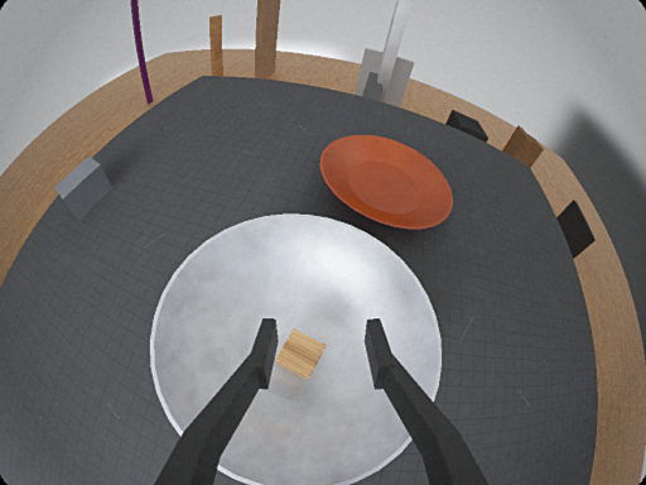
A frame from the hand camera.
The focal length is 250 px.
* **sensor-to-plate at (386, 181) distance:** 31.3 cm
* **sensor-to-pixel (316, 163) distance:** 31.9 cm
* **sensor-to-pixel (563, 281) distance:** 27.0 cm
* **sensor-to-pixel (227, 92) distance:** 43.4 cm
* **sensor-to-block at (300, 354) distance:** 15.5 cm
